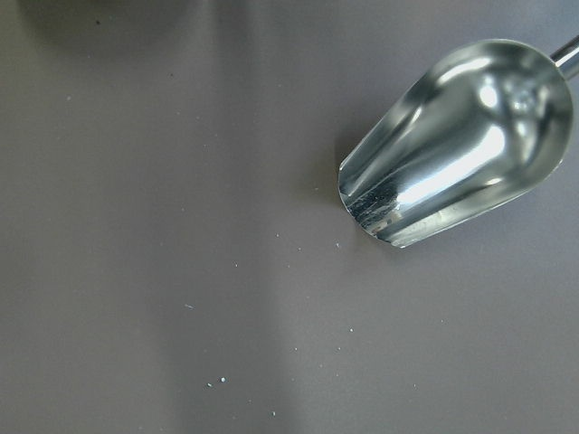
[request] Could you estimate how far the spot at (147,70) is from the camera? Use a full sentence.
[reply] In camera coordinates, the spot at (147,70) has a depth of 30.0 cm.
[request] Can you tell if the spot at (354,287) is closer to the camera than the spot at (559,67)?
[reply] No
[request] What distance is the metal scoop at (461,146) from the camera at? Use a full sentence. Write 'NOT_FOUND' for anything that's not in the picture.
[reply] The range from the camera to the metal scoop at (461,146) is 26.5 cm.
